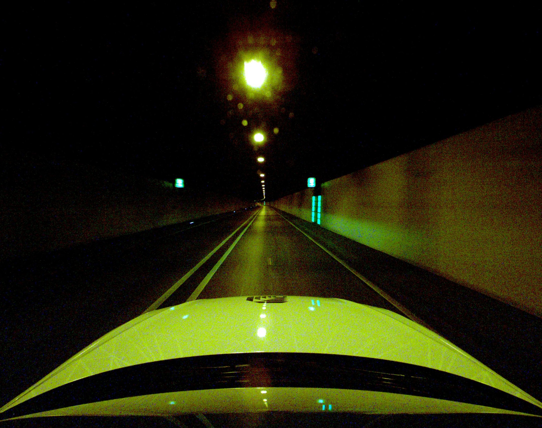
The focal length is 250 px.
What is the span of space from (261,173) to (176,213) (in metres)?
12.2

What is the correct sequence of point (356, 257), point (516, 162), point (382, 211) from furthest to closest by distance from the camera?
1. point (382, 211)
2. point (356, 257)
3. point (516, 162)

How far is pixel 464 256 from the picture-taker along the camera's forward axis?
4.30 meters

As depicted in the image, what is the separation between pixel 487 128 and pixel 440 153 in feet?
3.40

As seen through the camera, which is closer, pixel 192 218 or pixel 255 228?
pixel 255 228

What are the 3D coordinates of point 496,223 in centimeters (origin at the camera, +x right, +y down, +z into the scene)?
(327, 13, 374)

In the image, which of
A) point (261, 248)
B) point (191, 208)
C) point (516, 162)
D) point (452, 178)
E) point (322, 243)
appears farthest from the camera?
point (191, 208)

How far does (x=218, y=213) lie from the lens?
3234cm

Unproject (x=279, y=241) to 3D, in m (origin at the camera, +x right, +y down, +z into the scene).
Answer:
(0.32, 1.10, 10.19)

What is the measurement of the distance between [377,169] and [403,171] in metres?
1.46

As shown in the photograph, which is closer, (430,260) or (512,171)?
(512,171)

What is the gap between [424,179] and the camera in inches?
212

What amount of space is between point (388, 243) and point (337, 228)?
4.67 m

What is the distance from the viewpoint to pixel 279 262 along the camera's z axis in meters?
6.40

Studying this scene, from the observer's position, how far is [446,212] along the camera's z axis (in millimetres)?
4717

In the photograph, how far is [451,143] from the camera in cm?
457

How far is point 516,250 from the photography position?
3452mm

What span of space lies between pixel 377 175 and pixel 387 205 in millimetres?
1146

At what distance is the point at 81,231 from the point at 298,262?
7.34 m

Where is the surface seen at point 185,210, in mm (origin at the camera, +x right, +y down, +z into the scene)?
(-6662, -278, 19090)

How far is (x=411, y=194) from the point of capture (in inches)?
229

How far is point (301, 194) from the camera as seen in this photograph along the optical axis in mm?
23651

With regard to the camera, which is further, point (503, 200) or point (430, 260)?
point (430, 260)
